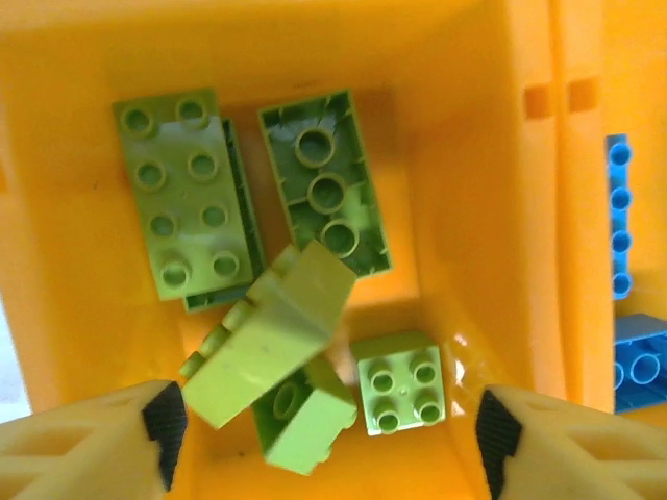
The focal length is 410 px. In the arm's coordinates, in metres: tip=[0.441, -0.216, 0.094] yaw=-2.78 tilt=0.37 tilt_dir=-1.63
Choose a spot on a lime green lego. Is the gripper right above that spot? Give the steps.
Lime green lego: at (311, 135)
Going straight down, the gripper lands at: (317, 367)
Error right in the picture ≈ 0.001 m
Error up in the picture ≈ 0.068 m
Picture right, in the arm's axes = (cos(yaw), sin(yaw)) = (cos(-2.78), sin(-2.78)) = (-0.935, -0.354)
Picture up, in the arm's axes = (-sin(yaw), cos(yaw)) = (0.354, -0.935)
Move = error right · picture right + error up · picture up = 0.001 · (-0.935, -0.354) + 0.068 · (0.354, -0.935) = (0.023, -0.064) m
Target = tip + move = (0.441, -0.216) + (0.023, -0.064) = (0.464, -0.280) m
Distance to move = √(0.023² + (-0.064)²) = 0.068 m
Lined up (within 0.02 m)? 0.068 ≥ 0.02, so no
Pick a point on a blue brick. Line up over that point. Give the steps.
Blue brick: at (640, 349)
Going straight down, the gripper lands at: (317, 367)
Error right in the picture ≈ 0.134 m
Error up in the picture ≈ -0.011 m, after correcting for the viewing angle (in raw pixels, the point is above the landing spot)
Picture right, in the arm's axes = (cos(yaw), sin(yaw)) = (cos(-2.78), sin(-2.78)) = (-0.935, -0.354)
Picture up, in the arm's axes = (-sin(yaw), cos(yaw)) = (0.354, -0.935)
Move = error right · picture right + error up · picture up = 0.134 · (-0.935, -0.354) + (-0.011) · (0.354, -0.935) = (-0.129, -0.037) m
Target = tip + move = (0.441, -0.216) + (-0.129, -0.037) = (0.312, -0.253) m
Distance to move = √((-0.129)² + (-0.037)²) = 0.134 m
Lined up already (within 0.02 m)? 0.134 ≥ 0.02, so no
